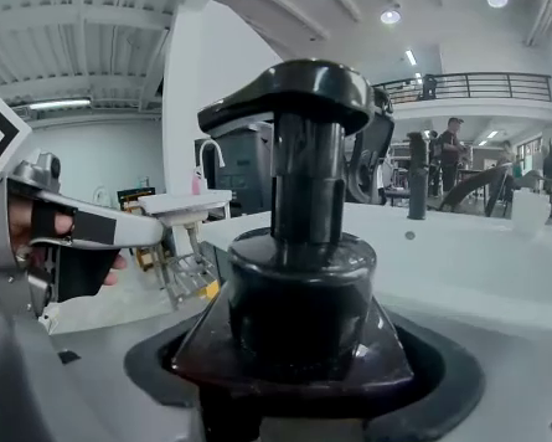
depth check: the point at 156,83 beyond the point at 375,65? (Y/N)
N
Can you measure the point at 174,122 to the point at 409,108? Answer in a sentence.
The Euclidean distance from the point at 174,122 to the point at 409,108 measures 5.89 meters.
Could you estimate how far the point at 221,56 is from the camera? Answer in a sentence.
The range from the camera to the point at 221,56 is 2.22 meters.
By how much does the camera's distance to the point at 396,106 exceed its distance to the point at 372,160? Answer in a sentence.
Along the viewing axis, the point at 396,106 lies beyond the point at 372,160 by 3.11 meters.
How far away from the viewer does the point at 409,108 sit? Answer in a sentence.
The distance from the camera to the point at 409,108 comes out to 4.05 meters.
